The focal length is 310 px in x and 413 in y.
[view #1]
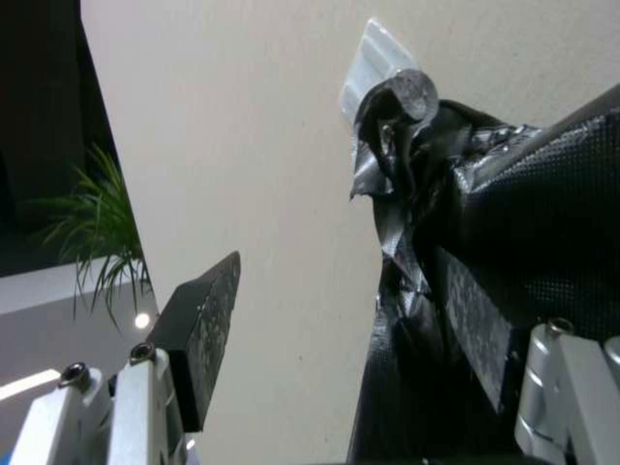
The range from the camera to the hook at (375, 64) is 179 millimeters.
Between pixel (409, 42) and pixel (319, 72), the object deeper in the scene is pixel (319, 72).
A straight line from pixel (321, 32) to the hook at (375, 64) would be 51 millimeters long.
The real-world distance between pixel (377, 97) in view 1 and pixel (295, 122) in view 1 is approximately 119 millimeters.
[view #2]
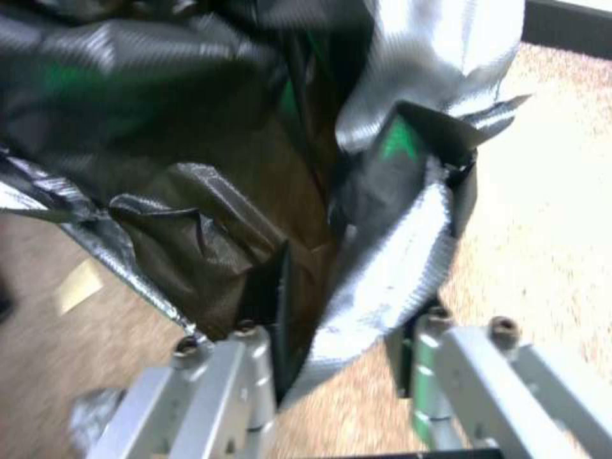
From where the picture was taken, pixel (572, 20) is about 451 millimeters away.
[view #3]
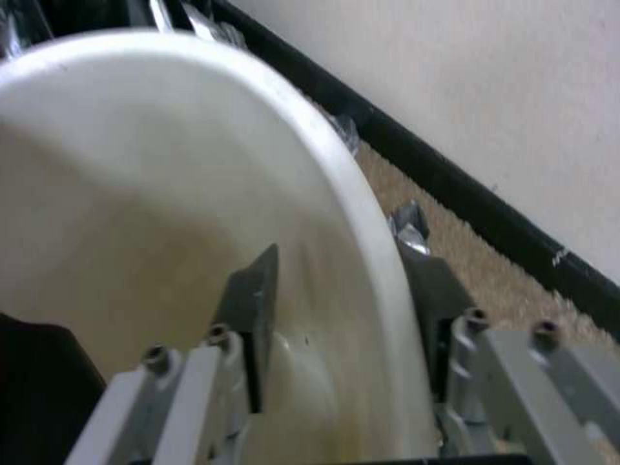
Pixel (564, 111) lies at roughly 256 millimeters from the camera.
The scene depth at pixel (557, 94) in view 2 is 436 millimeters.
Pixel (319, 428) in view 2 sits 290 millimeters from the camera.
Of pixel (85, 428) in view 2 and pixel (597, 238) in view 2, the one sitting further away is pixel (597, 238) in view 2.
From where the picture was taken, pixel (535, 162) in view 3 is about 301 millimeters away.
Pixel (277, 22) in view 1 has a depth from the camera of 241 millimeters.
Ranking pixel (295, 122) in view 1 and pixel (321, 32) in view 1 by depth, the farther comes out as pixel (295, 122) in view 1.
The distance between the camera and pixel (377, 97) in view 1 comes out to 131 millimeters.
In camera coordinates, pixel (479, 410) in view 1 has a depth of 125 millimeters.
